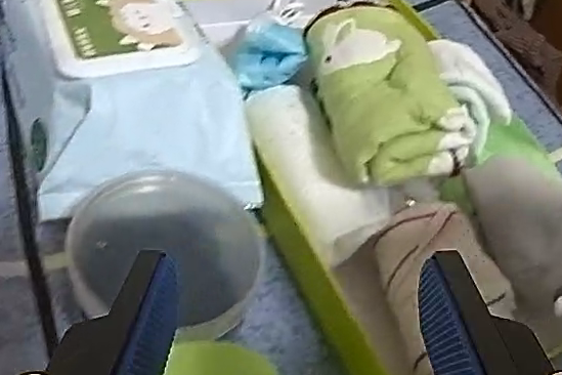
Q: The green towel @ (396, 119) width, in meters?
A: 0.053 meters
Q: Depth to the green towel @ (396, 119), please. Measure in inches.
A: 10.1 inches
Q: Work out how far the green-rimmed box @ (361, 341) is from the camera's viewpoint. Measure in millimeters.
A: 230 millimeters
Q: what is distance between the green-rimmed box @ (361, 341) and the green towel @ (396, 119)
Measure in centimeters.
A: 9.1 centimeters
